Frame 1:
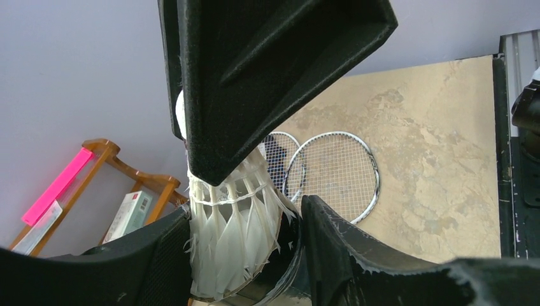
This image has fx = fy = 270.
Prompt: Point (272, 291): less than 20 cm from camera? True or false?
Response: true

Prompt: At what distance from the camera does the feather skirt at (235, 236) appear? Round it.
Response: approximately 11 cm

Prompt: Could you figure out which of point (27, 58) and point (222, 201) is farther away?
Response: point (27, 58)

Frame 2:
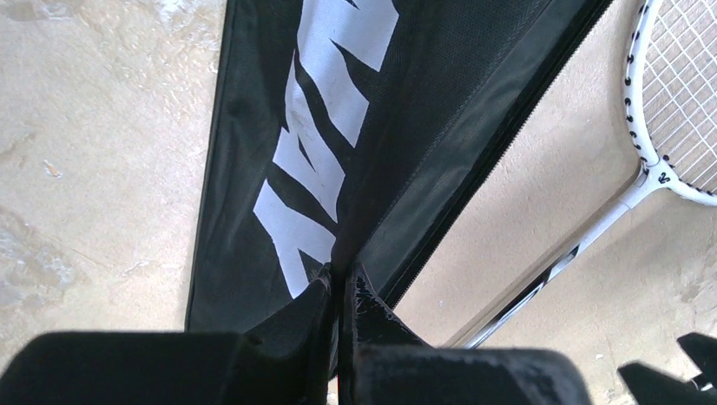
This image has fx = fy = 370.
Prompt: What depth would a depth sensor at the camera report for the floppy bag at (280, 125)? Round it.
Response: approximately 18 cm

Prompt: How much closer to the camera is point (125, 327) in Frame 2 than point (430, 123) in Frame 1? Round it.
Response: 32 cm

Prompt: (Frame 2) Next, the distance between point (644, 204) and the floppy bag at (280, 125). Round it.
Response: approximately 23 cm

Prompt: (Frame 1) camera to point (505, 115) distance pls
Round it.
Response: approximately 49 cm

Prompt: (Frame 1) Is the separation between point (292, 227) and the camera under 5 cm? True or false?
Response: false

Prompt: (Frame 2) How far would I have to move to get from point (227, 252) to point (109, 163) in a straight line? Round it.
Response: approximately 7 cm

